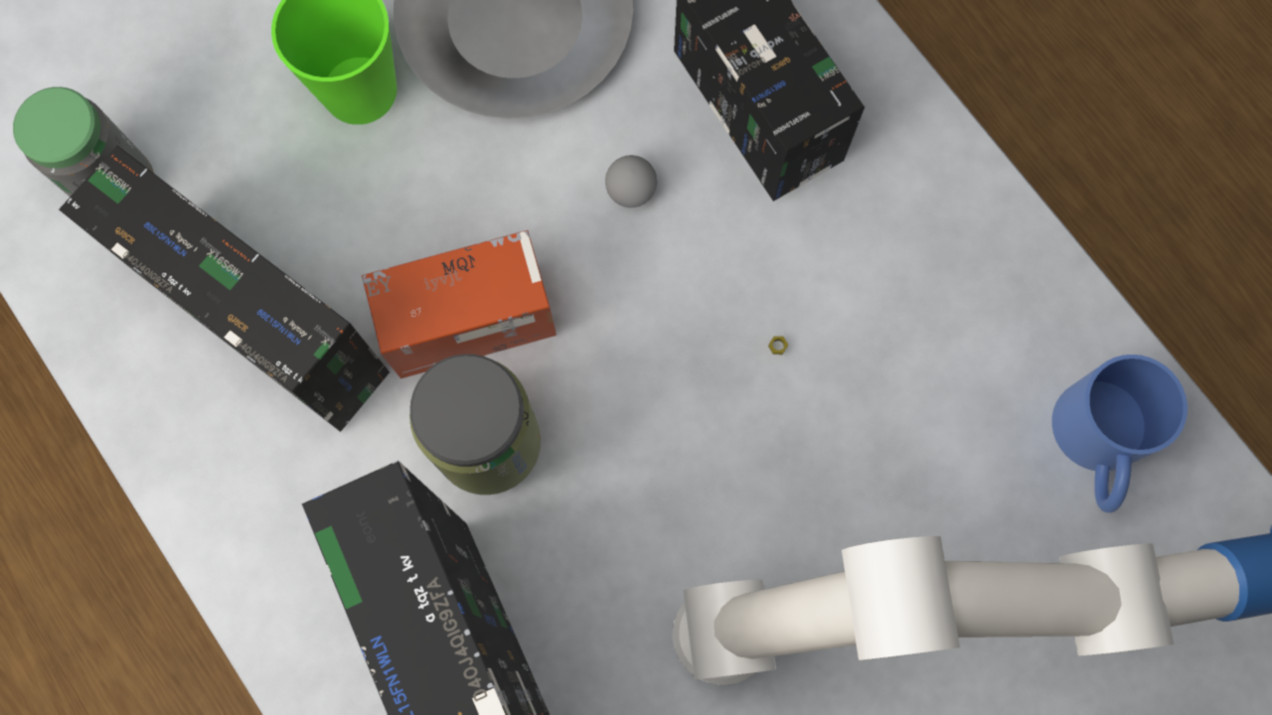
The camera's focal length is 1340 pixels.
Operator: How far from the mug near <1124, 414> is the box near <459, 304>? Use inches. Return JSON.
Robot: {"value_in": 19.5}
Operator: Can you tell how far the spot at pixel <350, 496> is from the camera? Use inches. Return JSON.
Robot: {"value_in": 27.4}
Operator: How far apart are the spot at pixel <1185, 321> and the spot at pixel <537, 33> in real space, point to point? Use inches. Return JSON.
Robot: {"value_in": 47.0}
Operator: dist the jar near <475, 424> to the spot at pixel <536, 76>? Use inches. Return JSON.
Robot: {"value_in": 12.9}
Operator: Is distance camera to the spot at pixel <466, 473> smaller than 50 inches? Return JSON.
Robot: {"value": true}
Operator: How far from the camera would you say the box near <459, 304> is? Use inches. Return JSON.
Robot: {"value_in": 36.8}
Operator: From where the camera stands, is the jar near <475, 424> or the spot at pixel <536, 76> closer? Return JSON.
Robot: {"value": "jar near <475, 424>"}
